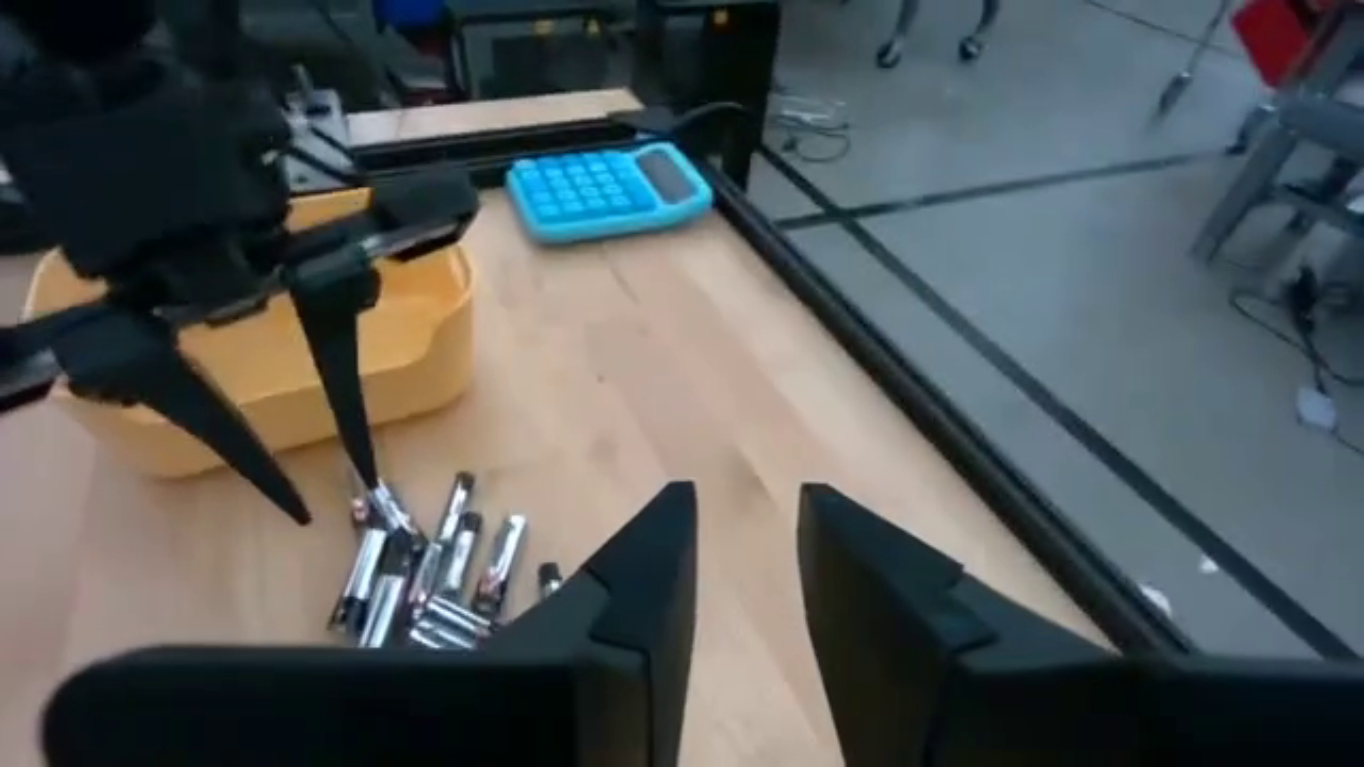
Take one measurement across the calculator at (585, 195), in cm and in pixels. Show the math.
Actual span: about 15.8 cm
Opposite edges: (514, 204), (703, 181)
Apparent span = sqrt((703 - 514)^2 + (204 - 181)^2) = 190 px
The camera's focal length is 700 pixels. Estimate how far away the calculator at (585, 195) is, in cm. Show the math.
Depth = focal length * actual span / apparent span = 700 * 15.8 / 190 = 58.2 cm
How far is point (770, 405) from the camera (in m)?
0.430
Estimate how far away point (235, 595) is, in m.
0.315
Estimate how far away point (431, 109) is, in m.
0.700
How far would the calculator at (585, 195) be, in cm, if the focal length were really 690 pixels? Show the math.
Depth = focal length * actual span / apparent span = 690 * 15.8 / 190 = 57.4 cm
